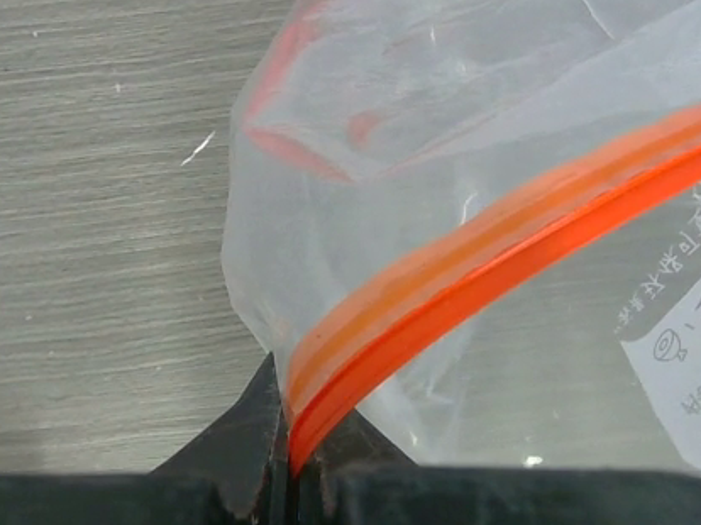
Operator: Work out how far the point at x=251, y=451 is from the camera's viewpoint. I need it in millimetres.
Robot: Depth: 87 millimetres.
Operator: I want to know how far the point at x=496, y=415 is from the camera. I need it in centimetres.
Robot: Roughly 35 centimetres from the viewpoint.
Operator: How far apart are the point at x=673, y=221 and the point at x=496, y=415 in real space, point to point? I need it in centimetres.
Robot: Straight line: 14 centimetres.
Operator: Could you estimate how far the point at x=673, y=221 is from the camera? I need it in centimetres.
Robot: It's roughly 37 centimetres from the lens.
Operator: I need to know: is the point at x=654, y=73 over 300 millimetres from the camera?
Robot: Yes
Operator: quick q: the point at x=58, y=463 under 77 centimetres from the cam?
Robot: Yes
